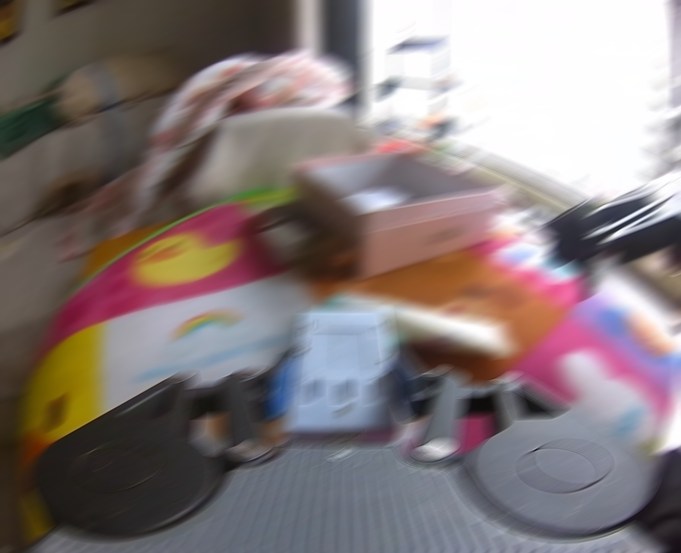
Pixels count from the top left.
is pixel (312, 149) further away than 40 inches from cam no
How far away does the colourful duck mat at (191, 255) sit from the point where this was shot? about 12.9 inches
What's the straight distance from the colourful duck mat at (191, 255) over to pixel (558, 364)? about 14.7 inches
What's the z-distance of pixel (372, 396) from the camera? about 4.6 inches
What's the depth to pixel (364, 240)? about 10.9 inches
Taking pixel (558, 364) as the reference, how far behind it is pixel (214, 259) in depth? about 4.8 inches
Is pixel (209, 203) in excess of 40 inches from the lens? no
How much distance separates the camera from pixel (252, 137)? about 17.4 inches
